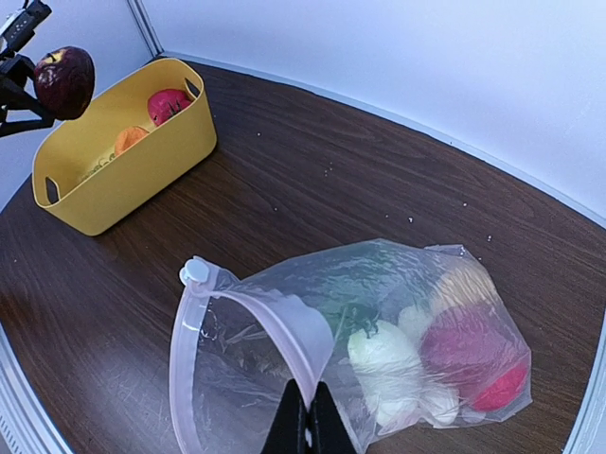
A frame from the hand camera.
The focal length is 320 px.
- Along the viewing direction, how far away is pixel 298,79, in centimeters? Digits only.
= 58.7
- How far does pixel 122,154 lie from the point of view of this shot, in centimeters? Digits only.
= 36.6
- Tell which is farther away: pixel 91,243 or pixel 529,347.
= pixel 91,243
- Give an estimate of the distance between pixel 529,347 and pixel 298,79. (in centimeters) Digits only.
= 59.0
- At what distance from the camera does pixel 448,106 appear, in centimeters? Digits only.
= 44.4
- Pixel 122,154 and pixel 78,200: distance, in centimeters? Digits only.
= 9.4
